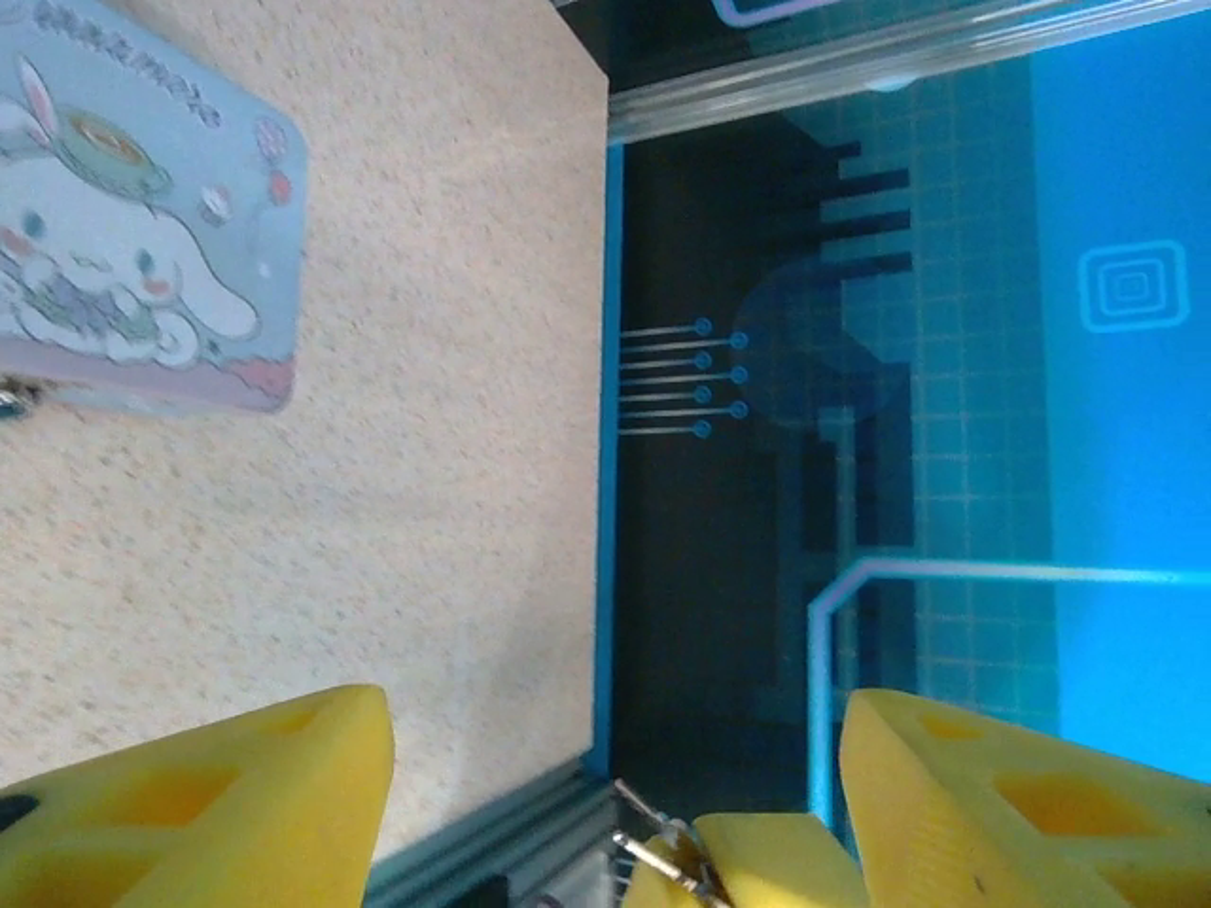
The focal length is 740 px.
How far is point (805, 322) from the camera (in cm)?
74.7
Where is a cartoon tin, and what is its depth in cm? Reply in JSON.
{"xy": [154, 180], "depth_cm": 25.9}
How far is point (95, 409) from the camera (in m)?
0.31
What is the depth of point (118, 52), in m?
0.25
